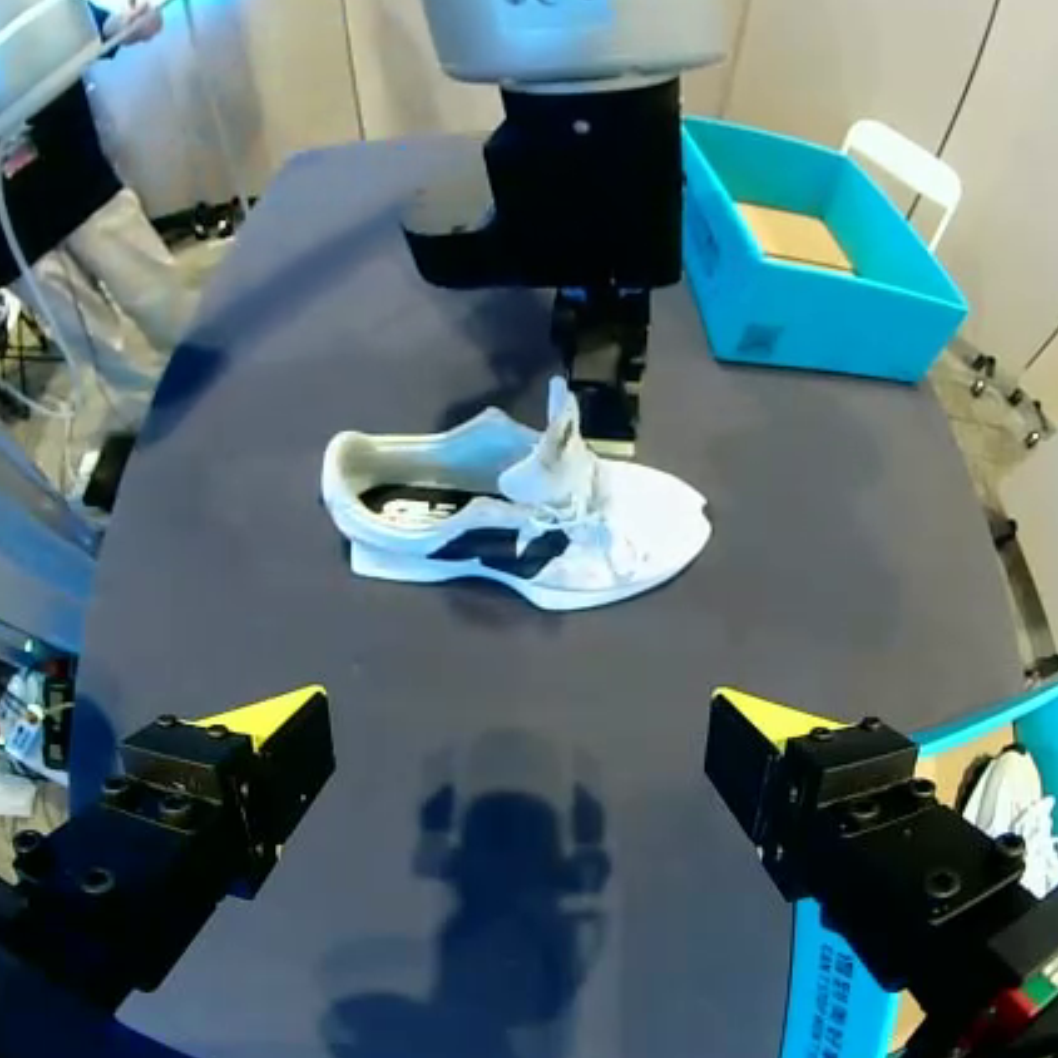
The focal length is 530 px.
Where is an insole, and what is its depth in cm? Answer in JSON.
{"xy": [404, 505], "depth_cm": 40.2}
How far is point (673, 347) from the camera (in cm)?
53.5
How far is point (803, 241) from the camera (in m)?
0.649
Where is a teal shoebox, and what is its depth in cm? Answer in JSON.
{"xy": [878, 322], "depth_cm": 44.7}
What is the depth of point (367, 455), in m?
0.366
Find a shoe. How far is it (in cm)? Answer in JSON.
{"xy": [500, 502], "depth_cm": 33.3}
